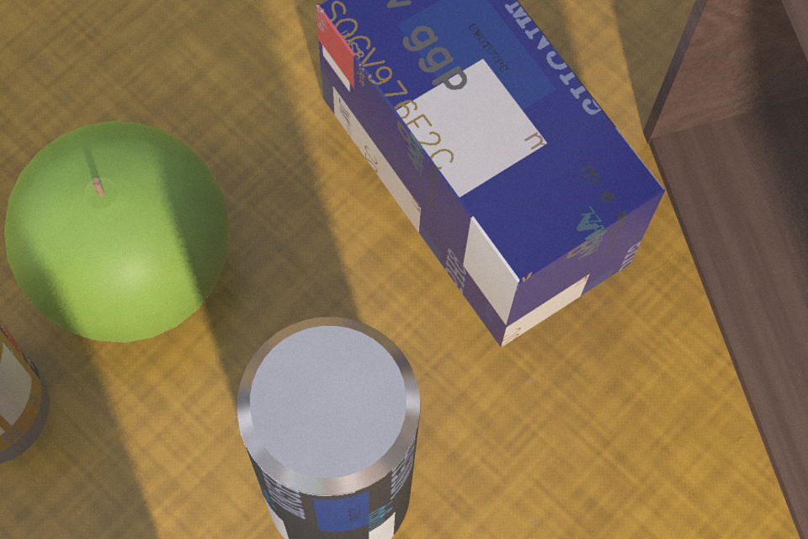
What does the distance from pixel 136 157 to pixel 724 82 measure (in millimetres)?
222

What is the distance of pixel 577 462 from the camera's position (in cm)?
55.8

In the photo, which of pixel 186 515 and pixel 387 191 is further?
pixel 387 191

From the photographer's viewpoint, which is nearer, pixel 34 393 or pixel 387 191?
pixel 34 393

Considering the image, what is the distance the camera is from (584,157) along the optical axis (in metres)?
0.516

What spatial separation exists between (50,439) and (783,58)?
31.0 centimetres

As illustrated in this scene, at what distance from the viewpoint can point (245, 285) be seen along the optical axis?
0.579 metres

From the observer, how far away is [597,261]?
545 mm

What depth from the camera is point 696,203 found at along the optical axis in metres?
0.588

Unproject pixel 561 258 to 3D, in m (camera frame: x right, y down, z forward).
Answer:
(0.054, -0.004, 0.507)

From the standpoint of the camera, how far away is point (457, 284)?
578 millimetres

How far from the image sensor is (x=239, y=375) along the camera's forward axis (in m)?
0.567

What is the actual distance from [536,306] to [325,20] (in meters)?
0.129

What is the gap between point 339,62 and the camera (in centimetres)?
55.0

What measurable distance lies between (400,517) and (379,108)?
146 mm

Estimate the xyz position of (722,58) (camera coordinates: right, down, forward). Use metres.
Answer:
(0.116, -0.077, 0.543)

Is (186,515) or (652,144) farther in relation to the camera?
(652,144)
